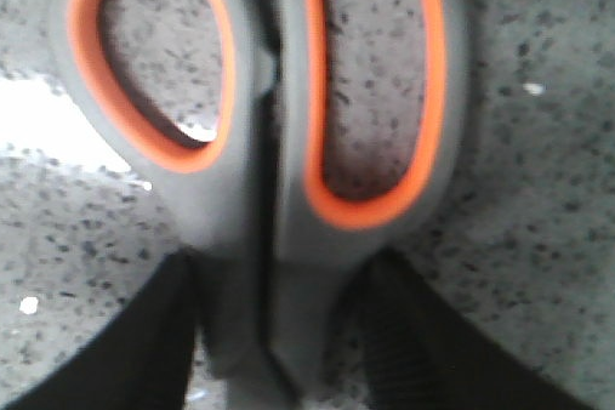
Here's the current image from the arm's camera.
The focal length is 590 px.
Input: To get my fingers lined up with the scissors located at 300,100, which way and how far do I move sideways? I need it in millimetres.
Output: It's 2mm right.
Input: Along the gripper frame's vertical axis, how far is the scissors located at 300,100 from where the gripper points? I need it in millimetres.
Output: Approximately 38mm up.
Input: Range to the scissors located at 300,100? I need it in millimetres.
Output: The camera is 111mm from the scissors located at 300,100.
